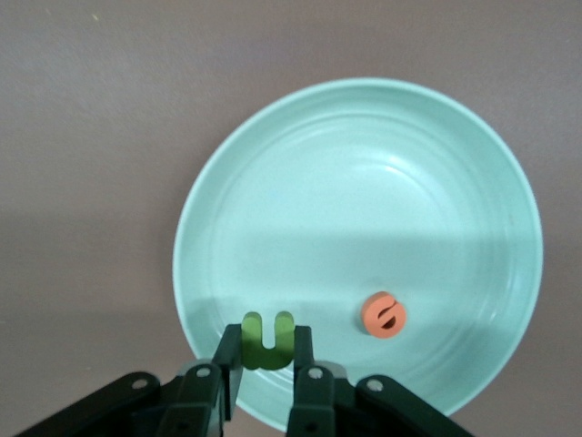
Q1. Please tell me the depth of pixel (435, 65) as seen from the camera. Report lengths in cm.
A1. 19.9

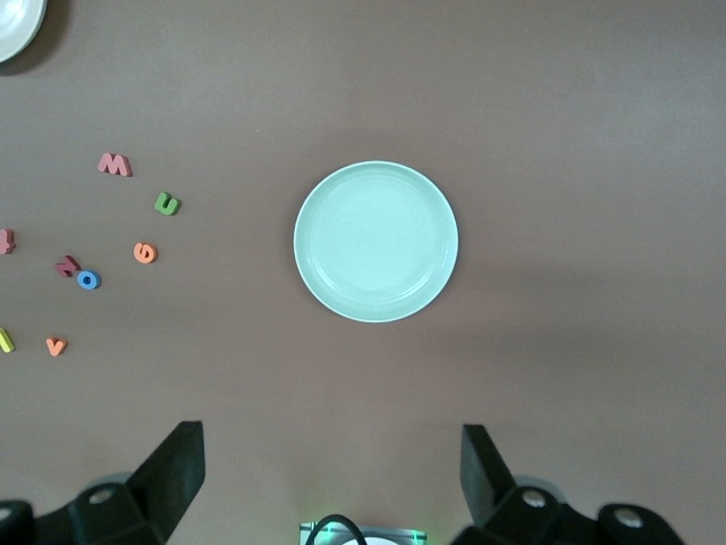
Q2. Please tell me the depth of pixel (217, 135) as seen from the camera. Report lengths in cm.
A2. 52.5

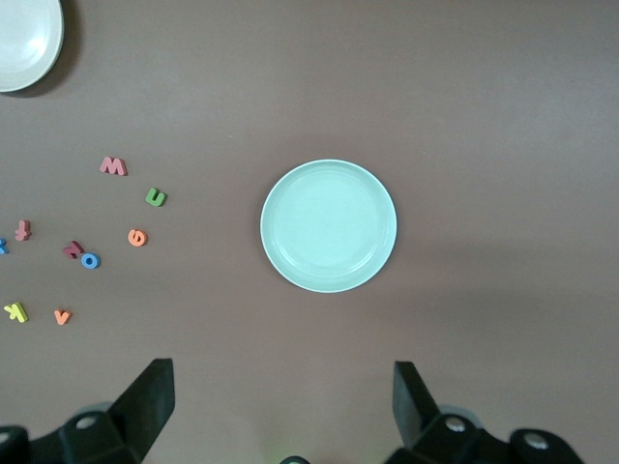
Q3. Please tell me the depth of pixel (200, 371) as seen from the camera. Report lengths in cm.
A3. 63.1

